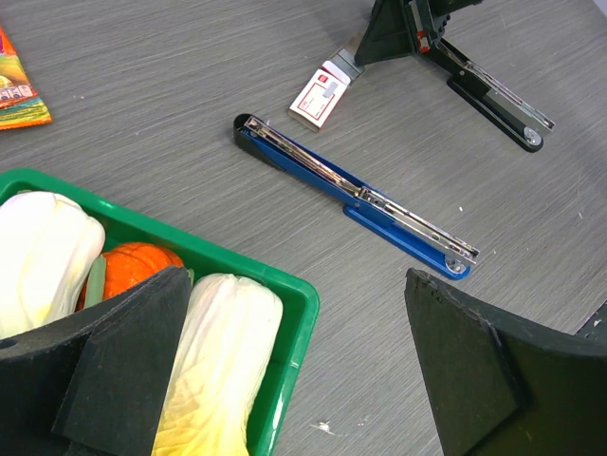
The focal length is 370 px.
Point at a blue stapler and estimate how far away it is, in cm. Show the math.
Position in the image: (451, 256)
Edge pixels: (234, 126), (470, 268)
Apparent size = √((470 − 234)² + (268 − 126)²) = 275 px
Real size ≈ 28.4 cm
Depth = focal length × real size / apparent size = 370 × 28.4 / 275 = 38.2 cm
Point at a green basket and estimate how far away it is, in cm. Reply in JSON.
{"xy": [125, 225], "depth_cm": 26.8}
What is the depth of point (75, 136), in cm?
33.5
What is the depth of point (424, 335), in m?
0.126
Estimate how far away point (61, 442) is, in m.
0.072
